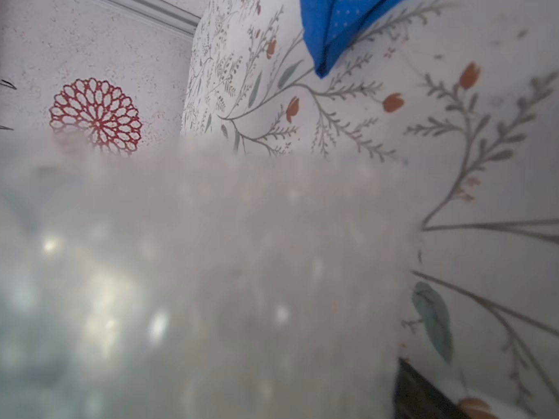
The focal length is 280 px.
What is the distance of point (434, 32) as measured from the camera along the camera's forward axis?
0.363 feet

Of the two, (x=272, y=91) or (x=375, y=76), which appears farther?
(x=272, y=91)

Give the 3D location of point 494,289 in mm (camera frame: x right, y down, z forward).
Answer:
(60, 21, 85)

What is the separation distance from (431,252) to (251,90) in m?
0.209

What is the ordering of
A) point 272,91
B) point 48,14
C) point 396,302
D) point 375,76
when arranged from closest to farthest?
1. point 396,302
2. point 375,76
3. point 272,91
4. point 48,14

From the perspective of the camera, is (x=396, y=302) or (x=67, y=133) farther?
(x=67, y=133)

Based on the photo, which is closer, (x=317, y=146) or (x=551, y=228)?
(x=551, y=228)

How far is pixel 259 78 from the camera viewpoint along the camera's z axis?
0.243m

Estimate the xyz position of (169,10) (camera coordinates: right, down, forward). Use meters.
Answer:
(-0.232, -0.389, 0.557)

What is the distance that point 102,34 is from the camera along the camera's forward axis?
1.711 ft

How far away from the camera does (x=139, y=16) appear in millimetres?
546

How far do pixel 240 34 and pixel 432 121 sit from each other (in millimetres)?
266

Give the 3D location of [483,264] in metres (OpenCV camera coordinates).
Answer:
(0.059, 0.015, 0.088)

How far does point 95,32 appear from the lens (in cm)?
51.5

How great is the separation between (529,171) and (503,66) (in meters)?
0.031

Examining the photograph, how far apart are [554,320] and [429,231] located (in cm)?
3.6

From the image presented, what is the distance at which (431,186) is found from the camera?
4.08 inches

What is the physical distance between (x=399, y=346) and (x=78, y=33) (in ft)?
2.289

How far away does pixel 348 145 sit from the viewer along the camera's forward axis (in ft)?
0.460

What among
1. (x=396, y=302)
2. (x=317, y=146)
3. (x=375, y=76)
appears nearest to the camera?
(x=396, y=302)

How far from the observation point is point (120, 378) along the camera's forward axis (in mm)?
74

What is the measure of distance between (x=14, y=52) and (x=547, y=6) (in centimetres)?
70.6

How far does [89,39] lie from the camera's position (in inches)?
20.09
